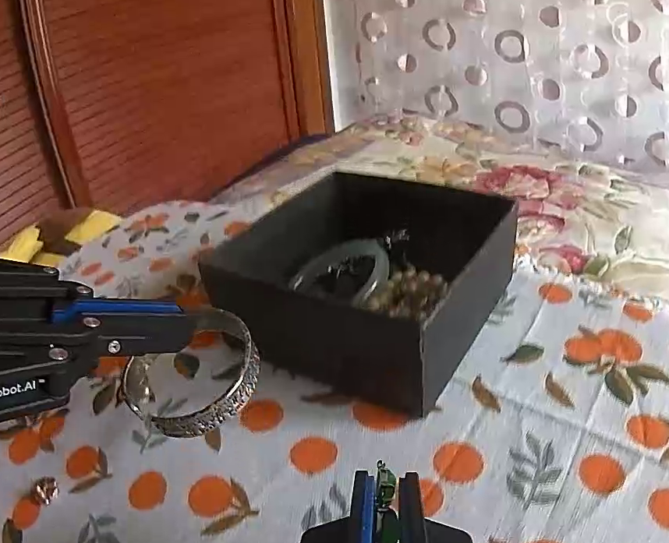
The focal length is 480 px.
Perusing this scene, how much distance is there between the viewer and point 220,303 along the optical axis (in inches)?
9.64

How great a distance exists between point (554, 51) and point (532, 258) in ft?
4.540

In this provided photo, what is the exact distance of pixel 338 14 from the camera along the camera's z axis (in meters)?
2.116

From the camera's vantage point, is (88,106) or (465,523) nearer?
(465,523)

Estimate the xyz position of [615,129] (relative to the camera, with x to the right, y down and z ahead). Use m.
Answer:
(1.114, -0.642, 1.679)

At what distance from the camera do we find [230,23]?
3.622ft

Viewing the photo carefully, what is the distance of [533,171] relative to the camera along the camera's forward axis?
1.128m

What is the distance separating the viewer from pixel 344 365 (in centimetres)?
21.2

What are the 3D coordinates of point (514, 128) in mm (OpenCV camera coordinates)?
(760, -660, 1952)

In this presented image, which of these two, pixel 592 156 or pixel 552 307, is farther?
pixel 592 156

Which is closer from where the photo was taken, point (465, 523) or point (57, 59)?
point (465, 523)

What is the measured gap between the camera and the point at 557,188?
3.394 ft

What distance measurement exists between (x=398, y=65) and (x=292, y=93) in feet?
3.132

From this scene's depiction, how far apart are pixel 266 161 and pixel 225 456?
1.171 meters

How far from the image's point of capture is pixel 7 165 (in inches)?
29.91

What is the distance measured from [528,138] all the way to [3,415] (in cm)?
214.0

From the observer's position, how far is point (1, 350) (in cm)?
12.9

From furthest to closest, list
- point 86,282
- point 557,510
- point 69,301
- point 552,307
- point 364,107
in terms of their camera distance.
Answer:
point 364,107 → point 86,282 → point 552,307 → point 69,301 → point 557,510

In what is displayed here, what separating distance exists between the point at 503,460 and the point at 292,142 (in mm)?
1333

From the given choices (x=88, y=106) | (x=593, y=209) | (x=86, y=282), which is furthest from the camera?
(x=593, y=209)

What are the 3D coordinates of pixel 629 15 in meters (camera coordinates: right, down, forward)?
(1.067, -1.070, 1.412)

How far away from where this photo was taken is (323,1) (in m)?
2.117

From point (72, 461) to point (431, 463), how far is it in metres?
0.183
